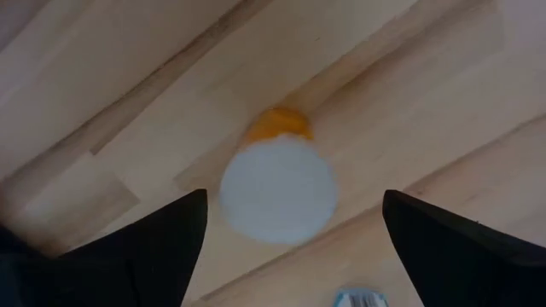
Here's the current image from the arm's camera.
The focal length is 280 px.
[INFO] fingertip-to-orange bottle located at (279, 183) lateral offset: 0.8 cm left
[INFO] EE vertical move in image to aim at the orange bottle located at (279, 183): up
